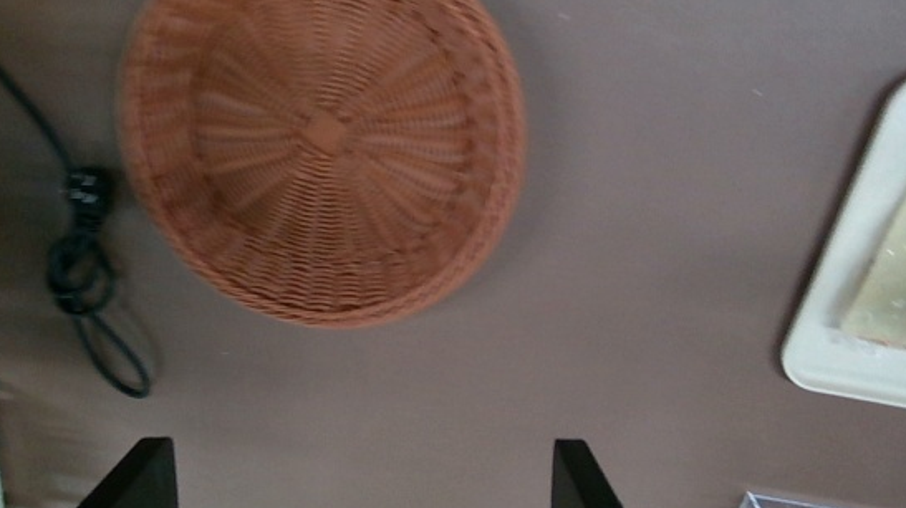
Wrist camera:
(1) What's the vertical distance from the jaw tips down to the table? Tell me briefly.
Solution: The fingertips are 14.3in off the table.
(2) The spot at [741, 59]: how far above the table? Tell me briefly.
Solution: Relative to the table, the height of the spot at [741, 59] is 0.0in.
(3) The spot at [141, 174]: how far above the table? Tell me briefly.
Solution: Measured up from the table, the spot at [141, 174] is at 2.1in.
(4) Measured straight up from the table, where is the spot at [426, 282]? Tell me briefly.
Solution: The spot at [426, 282] is 2.1in above the table.
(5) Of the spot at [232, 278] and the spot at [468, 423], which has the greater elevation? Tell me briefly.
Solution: Of the spot at [232, 278] and the spot at [468, 423], the spot at [232, 278] is higher.
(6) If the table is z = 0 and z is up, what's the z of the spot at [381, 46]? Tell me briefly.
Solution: The spot at [381, 46] is 0.7in above the table.
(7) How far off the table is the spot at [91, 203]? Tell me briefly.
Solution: Relative to the table, the height of the spot at [91, 203] is 1.1in.
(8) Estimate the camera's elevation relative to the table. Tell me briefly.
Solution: The camera is 19.5in above the table.
